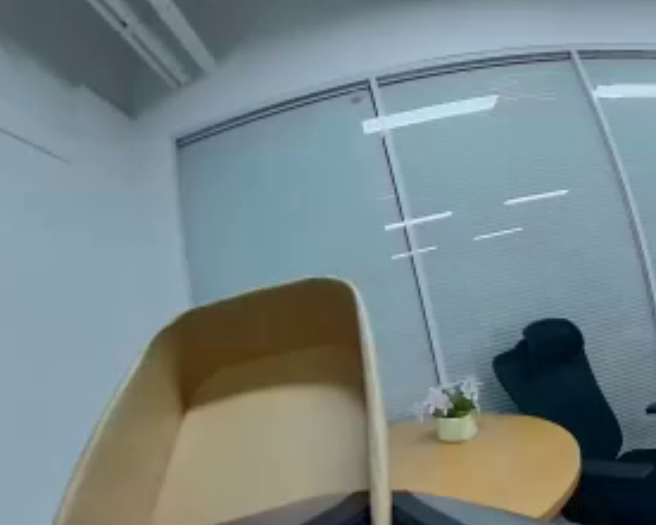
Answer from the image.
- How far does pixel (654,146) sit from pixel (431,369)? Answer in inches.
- Approximately 62.8 inches.
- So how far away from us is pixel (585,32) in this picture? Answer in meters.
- The depth is 1.491 meters.
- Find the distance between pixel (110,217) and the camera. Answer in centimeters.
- 156.0 centimeters from the camera.
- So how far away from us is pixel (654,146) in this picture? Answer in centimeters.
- That's 133.5 centimeters.
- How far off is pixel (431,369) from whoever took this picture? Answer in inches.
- It's roughly 55.6 inches from the lens.
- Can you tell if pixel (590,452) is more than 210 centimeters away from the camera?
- No
